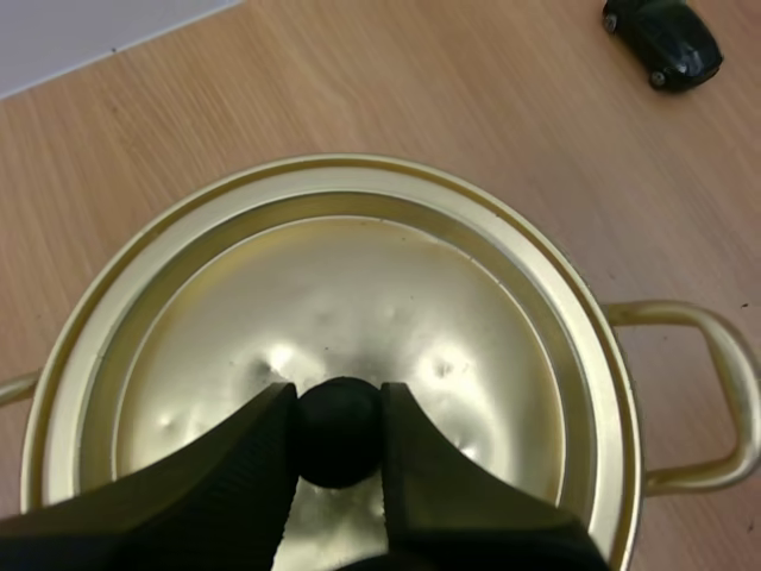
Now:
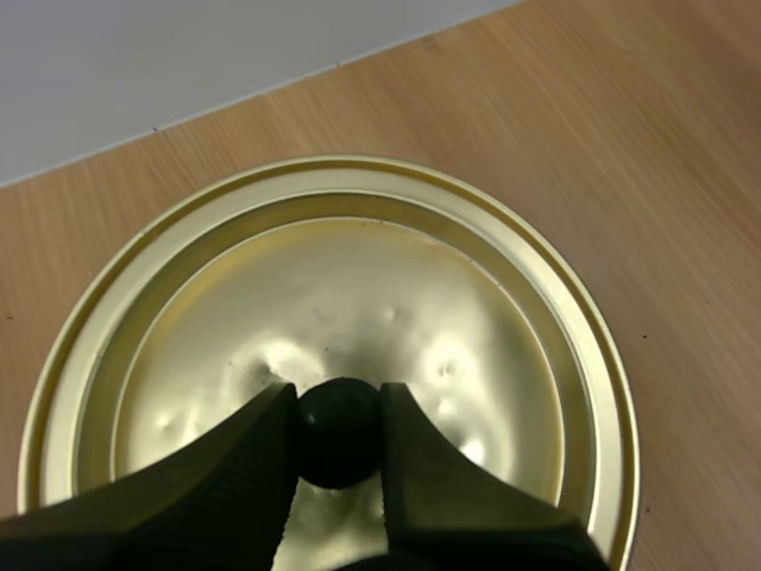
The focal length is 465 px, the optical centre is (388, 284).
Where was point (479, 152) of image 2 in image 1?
[530, 71]
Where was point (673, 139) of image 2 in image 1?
out of view
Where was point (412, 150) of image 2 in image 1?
[443, 70]
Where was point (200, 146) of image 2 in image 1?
[173, 73]
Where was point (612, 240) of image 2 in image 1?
[704, 183]
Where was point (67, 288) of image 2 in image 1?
[16, 259]
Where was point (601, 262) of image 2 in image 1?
[689, 211]
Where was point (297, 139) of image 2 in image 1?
[296, 60]
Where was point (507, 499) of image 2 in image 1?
on the gripper
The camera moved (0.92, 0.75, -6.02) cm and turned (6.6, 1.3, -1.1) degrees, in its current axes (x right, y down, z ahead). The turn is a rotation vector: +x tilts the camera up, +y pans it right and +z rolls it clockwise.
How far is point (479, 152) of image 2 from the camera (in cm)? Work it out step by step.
In image 1: (530, 71)
Lens distortion: small
With the camera's turn undone = (530, 71) rotated by (-6.6, -1.3, 1.1) degrees = (516, 136)
Parallax in x = 516 - 479 = 37 px
Pixels from centre = 516 - 388 = 128 px
Depth = (focal length * move right - pixels from centre * move ahead) / parallax = (465 * 0.92 - 128 * (-6.02)) / 37 = (427.8 - (-770.56)) / 37 = 1198.36 / 37 = 32.4 cm
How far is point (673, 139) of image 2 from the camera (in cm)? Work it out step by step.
In image 1: out of view, so can't triangulate
Depth by eye: about 32.8 cm
